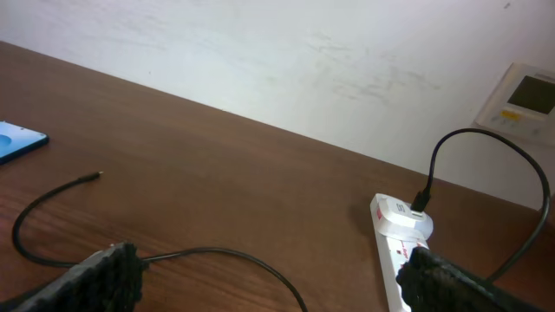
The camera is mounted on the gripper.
[request] How deep is the phone at 22,139 relative to the fingertips, in the gripper's pointing direction (mm)? Format: JSON
[reply] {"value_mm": 262}
[request] Does reaching the phone at 22,139 mean moving the hand left or right? Format: JSON
[reply] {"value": "left"}
